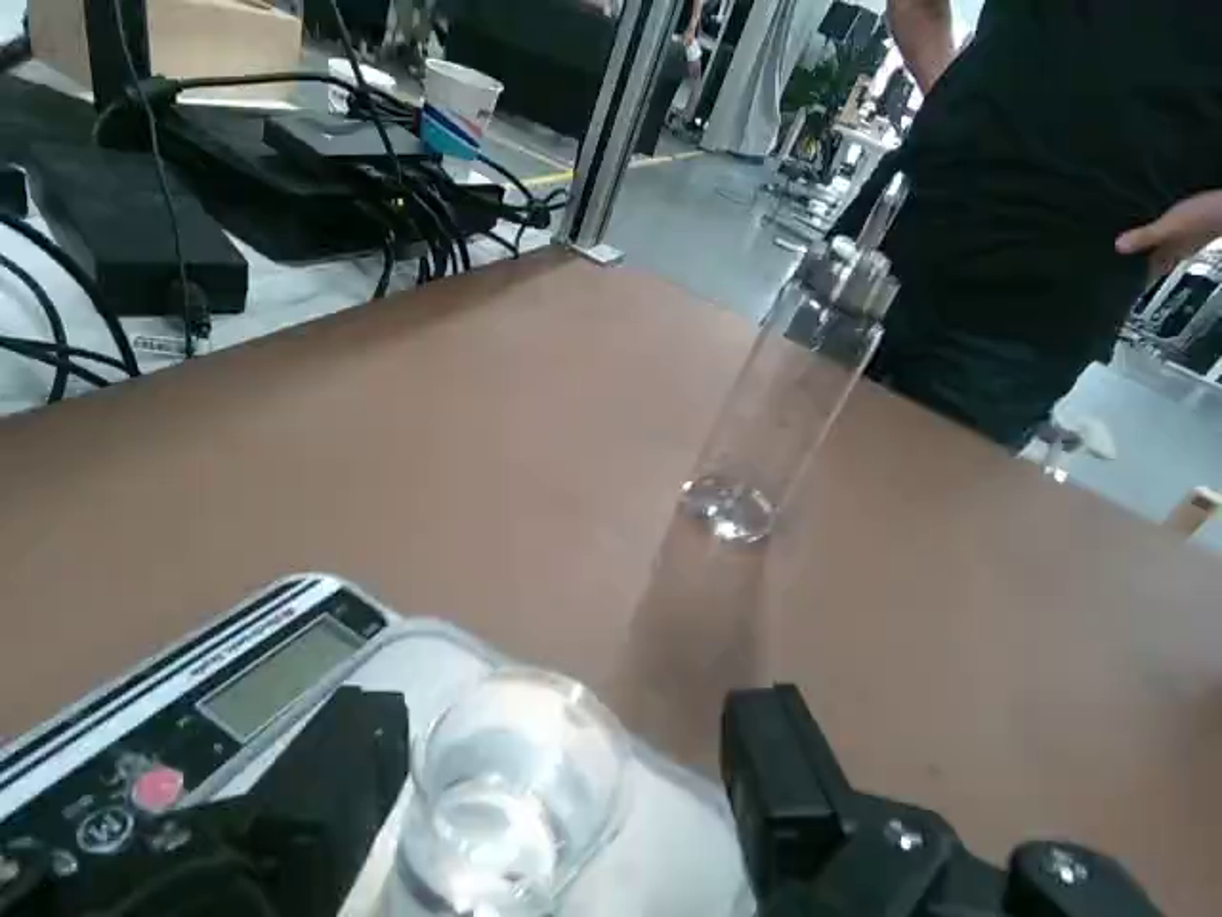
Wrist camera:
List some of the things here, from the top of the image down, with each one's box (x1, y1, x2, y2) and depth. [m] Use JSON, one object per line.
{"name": "white paper cup", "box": [420, 59, 504, 160], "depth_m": 0.654}
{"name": "clear glass bottle", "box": [680, 178, 903, 543], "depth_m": 0.372}
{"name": "digital kitchen scale", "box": [0, 575, 750, 917], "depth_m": 0.228}

